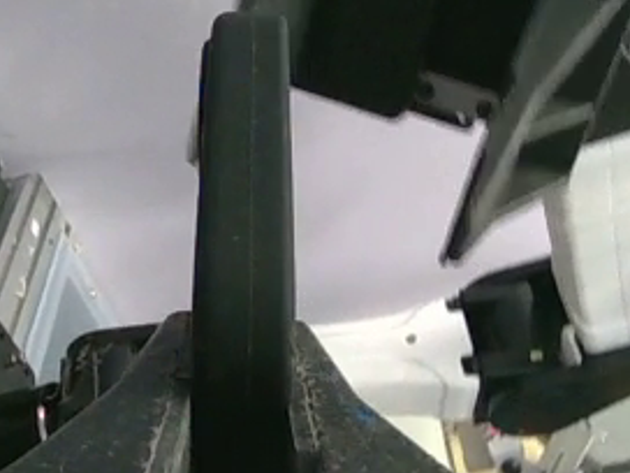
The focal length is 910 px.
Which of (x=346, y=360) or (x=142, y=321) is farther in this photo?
(x=142, y=321)

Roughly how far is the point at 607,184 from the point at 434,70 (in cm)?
19.2

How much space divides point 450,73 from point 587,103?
4.1 cm

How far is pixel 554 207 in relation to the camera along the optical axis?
45.6 centimetres

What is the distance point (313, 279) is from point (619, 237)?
470mm

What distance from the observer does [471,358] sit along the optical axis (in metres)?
0.552

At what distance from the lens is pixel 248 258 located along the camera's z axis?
11.9 centimetres

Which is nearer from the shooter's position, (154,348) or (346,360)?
(154,348)

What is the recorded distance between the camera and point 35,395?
590 mm

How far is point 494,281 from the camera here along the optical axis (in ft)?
1.928

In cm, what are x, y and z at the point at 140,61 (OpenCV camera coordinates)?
(-14.8, -14.8, 75.6)

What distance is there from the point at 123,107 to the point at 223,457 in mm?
706

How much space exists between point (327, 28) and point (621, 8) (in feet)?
0.277

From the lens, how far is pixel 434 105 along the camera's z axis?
284 mm

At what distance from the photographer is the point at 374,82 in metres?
0.280

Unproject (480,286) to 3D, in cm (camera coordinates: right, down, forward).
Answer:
(10.5, 3.1, 58.7)

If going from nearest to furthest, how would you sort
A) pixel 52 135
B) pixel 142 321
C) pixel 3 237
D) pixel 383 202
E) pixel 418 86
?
pixel 418 86
pixel 3 237
pixel 52 135
pixel 383 202
pixel 142 321

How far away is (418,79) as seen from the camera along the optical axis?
27.5 cm

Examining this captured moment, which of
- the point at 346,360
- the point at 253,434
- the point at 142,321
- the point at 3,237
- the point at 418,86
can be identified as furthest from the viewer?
the point at 142,321

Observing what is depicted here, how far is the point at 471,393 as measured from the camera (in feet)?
1.799

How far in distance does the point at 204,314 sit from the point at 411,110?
18.5cm

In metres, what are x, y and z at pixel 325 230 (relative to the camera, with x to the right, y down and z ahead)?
(0.009, -0.006, 0.874)

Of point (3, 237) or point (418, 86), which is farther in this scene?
point (3, 237)
